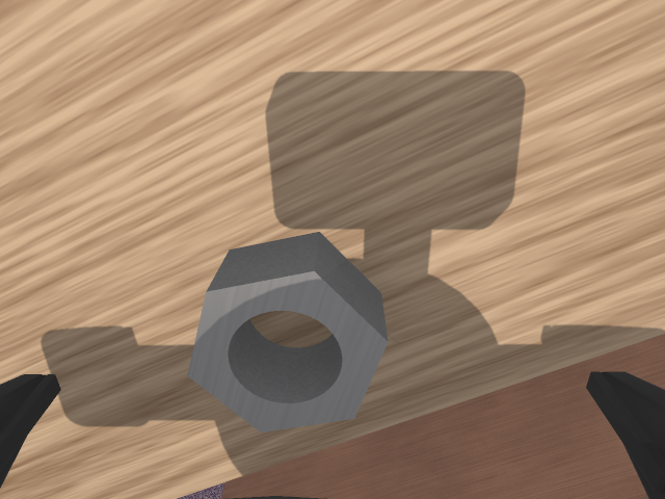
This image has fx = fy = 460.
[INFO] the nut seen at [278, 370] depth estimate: 4.4 inches
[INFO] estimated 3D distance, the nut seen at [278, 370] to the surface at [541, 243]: 2.7 inches
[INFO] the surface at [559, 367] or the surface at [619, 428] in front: the surface at [619, 428]
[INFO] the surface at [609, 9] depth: 3.4 inches
